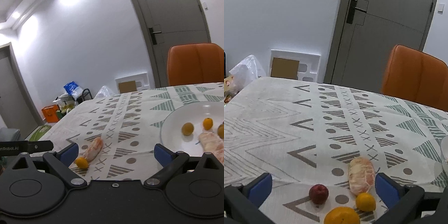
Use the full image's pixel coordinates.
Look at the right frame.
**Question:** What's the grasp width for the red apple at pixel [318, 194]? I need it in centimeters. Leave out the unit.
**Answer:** 2.5

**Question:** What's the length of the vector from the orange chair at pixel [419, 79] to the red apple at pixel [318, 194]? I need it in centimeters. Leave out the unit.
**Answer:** 80.6

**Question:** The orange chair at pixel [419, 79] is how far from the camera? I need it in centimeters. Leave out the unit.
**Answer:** 78.9

